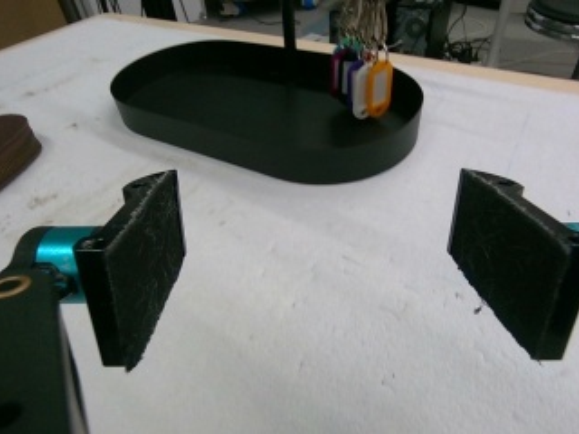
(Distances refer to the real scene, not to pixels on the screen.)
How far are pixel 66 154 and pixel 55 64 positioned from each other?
249 millimetres

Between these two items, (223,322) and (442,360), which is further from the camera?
(223,322)

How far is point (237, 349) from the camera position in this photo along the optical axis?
19.3 cm

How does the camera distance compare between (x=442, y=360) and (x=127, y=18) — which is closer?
(x=442, y=360)

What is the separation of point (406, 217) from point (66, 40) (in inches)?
22.97

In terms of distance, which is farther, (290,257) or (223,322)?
(290,257)

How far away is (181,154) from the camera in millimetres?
322

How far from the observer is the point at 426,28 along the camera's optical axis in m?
1.568

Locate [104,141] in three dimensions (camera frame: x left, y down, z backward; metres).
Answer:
(0.166, -0.067, -0.349)

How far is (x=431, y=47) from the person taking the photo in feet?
5.459

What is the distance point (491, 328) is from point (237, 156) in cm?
19.9

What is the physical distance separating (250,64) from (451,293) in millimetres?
326

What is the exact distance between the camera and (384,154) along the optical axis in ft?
0.896

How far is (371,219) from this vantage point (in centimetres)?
25.1

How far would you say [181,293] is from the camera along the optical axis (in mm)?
220

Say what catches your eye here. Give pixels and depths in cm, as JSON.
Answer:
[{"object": "tray", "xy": [310, 154], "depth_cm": 26.4}, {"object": "key tags", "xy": [364, 82], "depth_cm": 29.1}]

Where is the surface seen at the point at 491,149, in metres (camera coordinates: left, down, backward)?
(-0.152, -0.051, -0.297)

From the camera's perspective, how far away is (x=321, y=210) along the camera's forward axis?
0.858 ft
